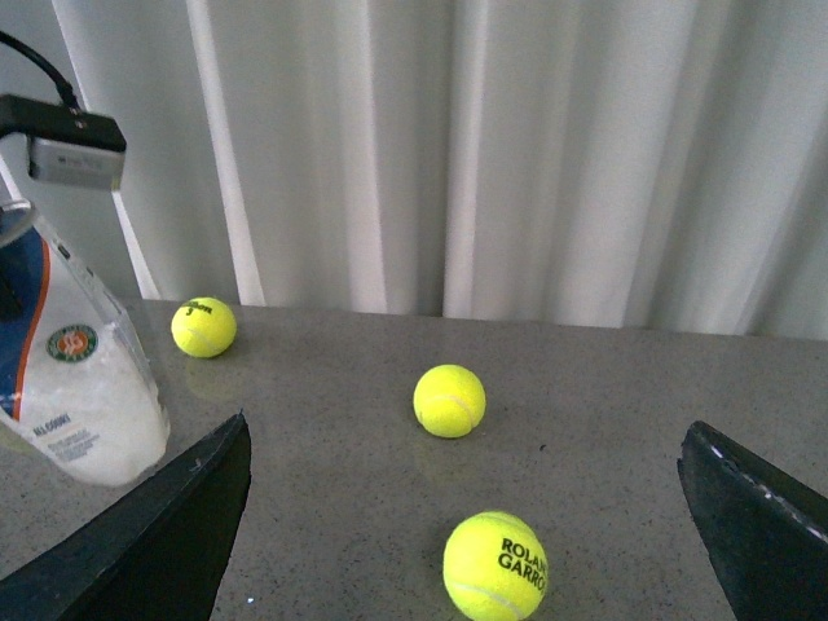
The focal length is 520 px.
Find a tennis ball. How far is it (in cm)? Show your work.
Location: (496, 572)
Edge pixels: (444, 566), (546, 566)
Span in the image = 546 - 444 = 102 px
Real span: about 6.3 cm
Distance = focal length * real span / span in the image = 520 * 6.3 / 102 = 32.1 cm
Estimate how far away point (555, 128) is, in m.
0.576
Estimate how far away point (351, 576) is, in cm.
36.8
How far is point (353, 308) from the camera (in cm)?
72.8
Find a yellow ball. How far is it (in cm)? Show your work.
Location: (202, 329)
Edge pixels: (203, 298), (203, 357)
Span in the image = 357 - 298 = 59 px
Real span: about 6.8 cm
Distance = focal length * real span / span in the image = 520 * 6.8 / 59 = 59.9 cm
